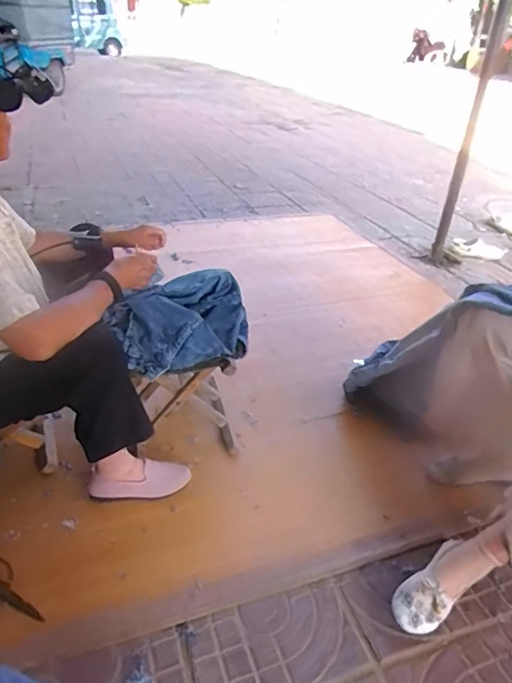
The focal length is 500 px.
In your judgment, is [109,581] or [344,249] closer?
[109,581]

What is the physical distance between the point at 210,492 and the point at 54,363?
45.5 cm

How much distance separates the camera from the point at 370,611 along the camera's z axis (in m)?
0.935

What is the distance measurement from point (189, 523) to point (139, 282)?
1.711ft

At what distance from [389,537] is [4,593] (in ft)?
2.490

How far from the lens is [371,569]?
1004 millimetres

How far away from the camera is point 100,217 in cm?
264.4

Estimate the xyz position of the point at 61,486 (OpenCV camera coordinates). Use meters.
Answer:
(-0.440, 0.329, 1.138)

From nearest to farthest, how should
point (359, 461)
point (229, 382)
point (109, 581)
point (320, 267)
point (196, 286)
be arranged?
point (109, 581), point (196, 286), point (359, 461), point (229, 382), point (320, 267)

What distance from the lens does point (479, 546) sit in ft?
3.071

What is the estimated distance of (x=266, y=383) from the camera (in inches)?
58.98

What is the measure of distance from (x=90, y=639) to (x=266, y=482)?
482 millimetres

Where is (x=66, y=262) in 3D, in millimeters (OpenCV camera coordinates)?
(-455, -190, 1209)

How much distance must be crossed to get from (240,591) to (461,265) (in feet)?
6.193

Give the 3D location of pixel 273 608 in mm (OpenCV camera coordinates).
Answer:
(33, 490, 923)

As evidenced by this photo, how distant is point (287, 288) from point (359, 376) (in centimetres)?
78.5

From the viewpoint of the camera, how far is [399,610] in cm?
89.0

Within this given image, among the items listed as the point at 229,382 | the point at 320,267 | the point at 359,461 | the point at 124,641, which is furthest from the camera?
the point at 320,267

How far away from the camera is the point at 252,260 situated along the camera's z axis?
2321 mm

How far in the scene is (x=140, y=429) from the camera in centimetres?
99.9

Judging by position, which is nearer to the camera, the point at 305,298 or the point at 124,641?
the point at 124,641

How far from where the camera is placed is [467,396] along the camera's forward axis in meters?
1.181
